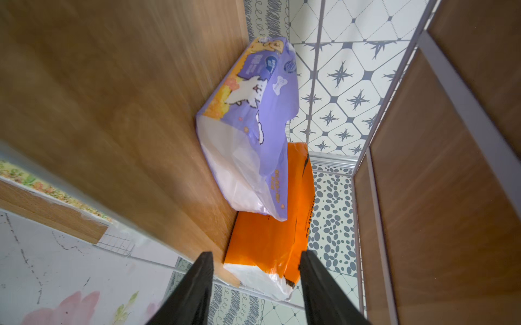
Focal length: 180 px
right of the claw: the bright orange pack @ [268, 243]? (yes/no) yes
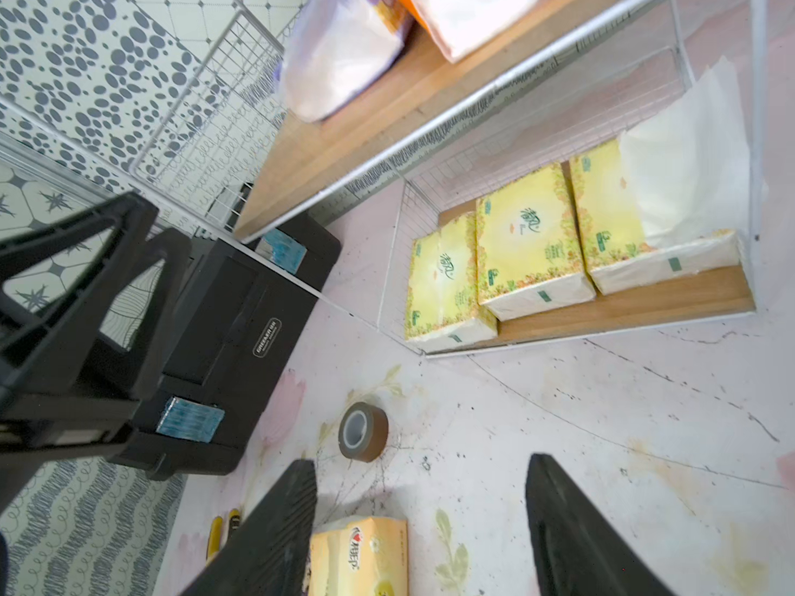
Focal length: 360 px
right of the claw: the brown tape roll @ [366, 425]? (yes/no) no
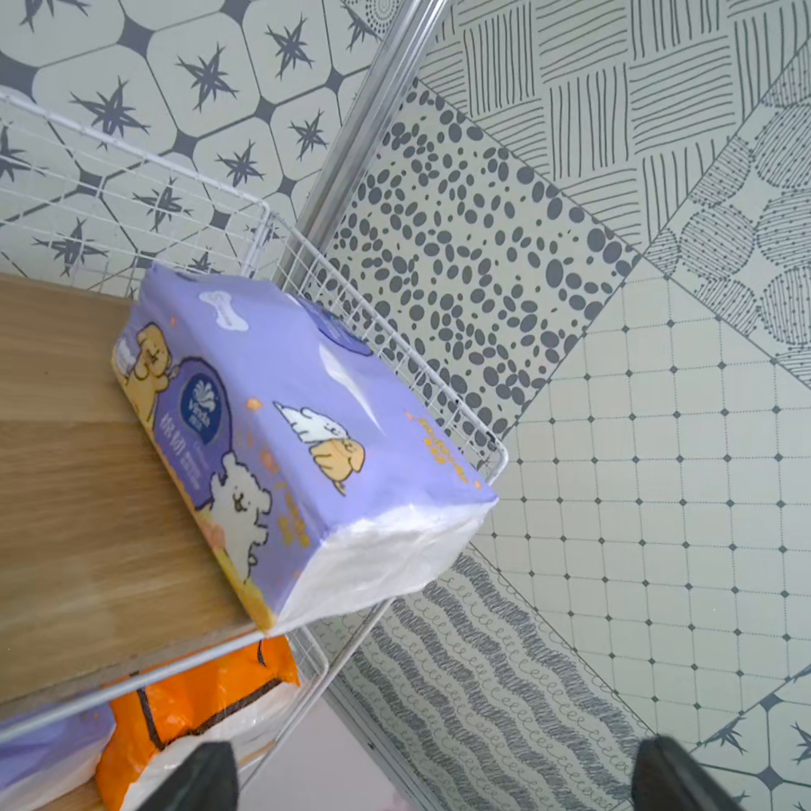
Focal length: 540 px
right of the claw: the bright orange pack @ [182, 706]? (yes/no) no
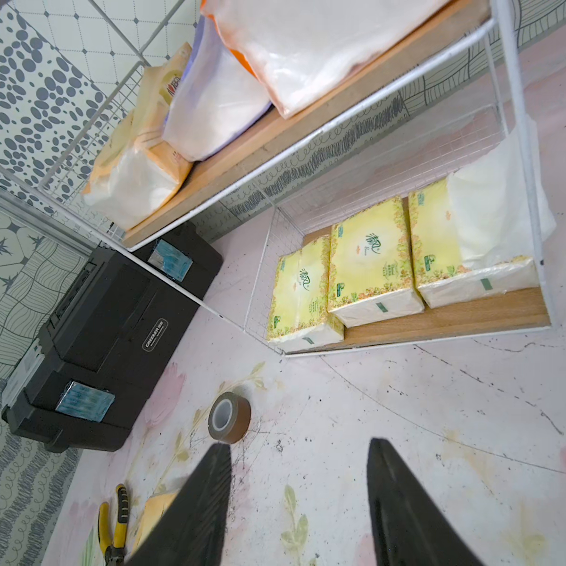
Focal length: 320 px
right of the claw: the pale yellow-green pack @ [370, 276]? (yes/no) yes
